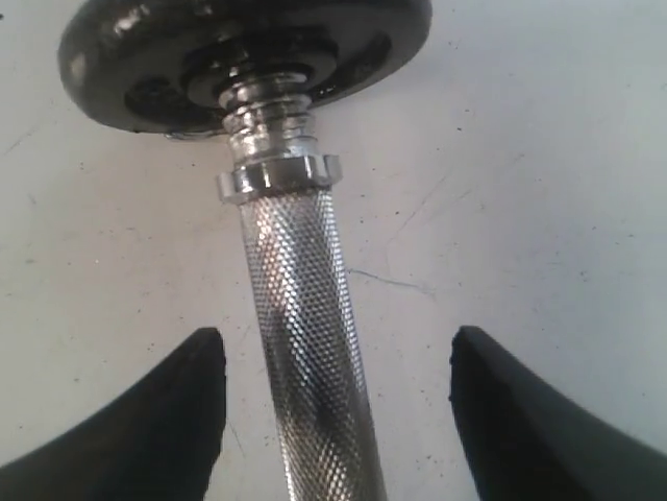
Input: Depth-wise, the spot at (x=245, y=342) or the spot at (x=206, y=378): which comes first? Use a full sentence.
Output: Weighing the spot at (x=245, y=342) against the spot at (x=206, y=378) for camera distance, the nearer is the spot at (x=206, y=378).
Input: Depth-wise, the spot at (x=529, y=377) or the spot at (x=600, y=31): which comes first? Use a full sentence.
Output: Weighing the spot at (x=529, y=377) against the spot at (x=600, y=31) for camera distance, the nearer is the spot at (x=529, y=377).
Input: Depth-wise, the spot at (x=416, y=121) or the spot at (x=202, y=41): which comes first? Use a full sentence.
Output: Weighing the spot at (x=416, y=121) against the spot at (x=202, y=41) for camera distance, the nearer is the spot at (x=202, y=41).
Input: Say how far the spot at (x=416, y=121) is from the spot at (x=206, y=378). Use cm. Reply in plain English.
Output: Straight-line distance, the spot at (x=416, y=121) to the spot at (x=206, y=378): 12.7 cm.
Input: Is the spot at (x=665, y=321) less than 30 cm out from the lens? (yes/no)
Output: Yes.
